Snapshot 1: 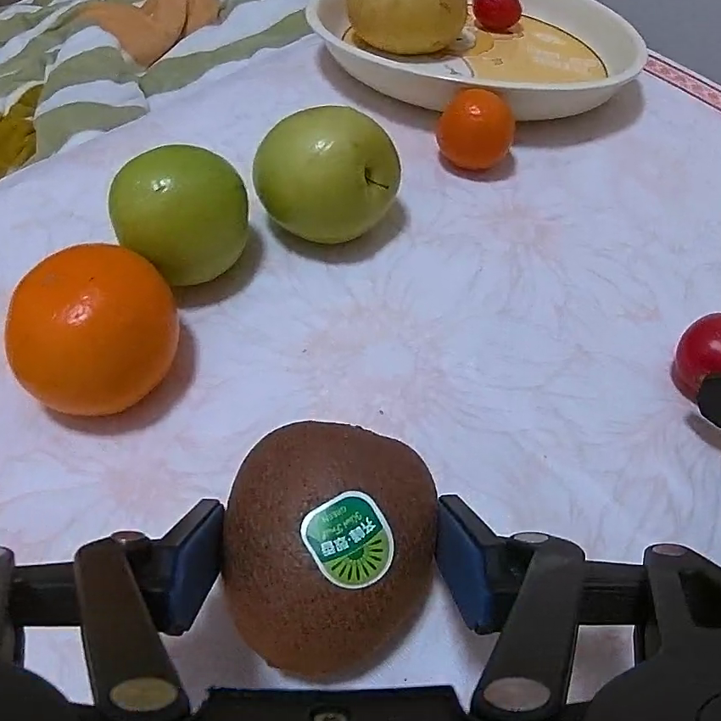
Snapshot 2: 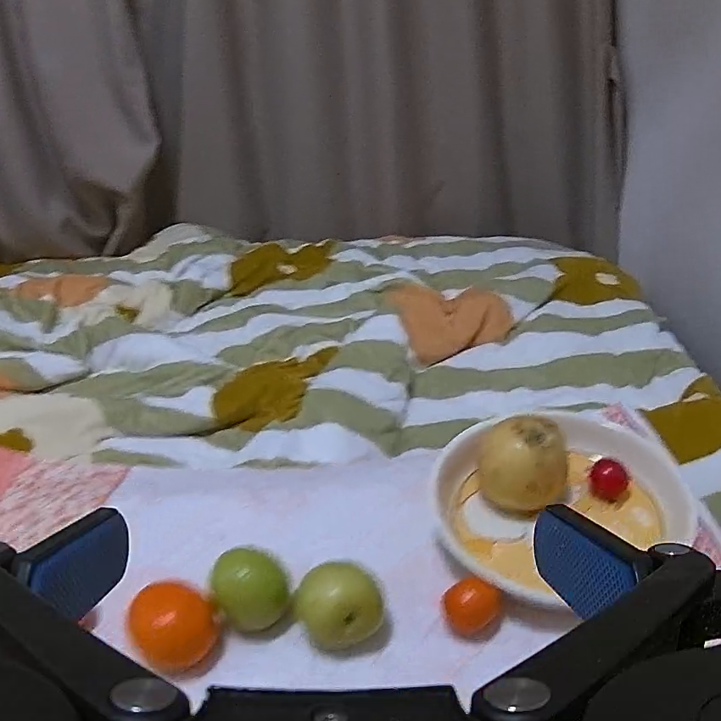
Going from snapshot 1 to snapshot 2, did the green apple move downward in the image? Yes
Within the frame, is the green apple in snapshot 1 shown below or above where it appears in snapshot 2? Above
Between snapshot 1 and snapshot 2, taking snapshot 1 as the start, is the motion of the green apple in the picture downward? Yes
